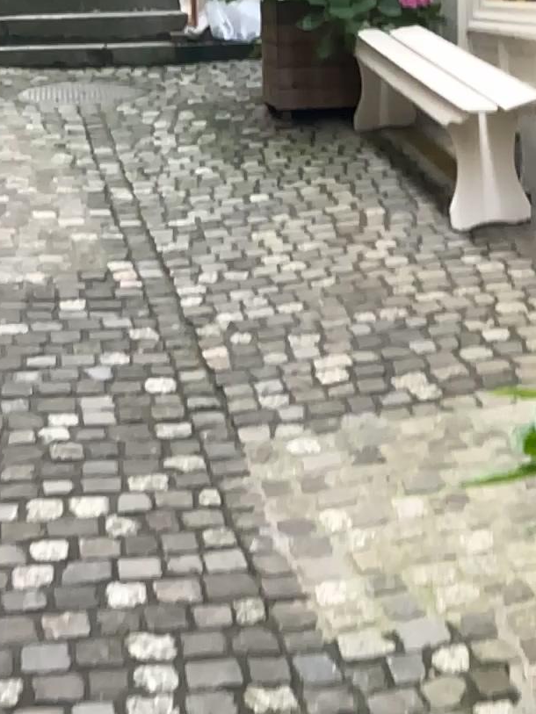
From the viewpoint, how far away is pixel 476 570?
9.59ft

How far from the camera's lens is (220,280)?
4.70m

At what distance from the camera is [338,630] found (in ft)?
8.96

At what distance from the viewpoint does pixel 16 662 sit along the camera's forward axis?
2.62 m

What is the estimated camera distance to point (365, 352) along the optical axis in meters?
4.06

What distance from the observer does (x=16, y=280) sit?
183 inches

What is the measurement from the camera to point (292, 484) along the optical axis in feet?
10.9

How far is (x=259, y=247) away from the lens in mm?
5042
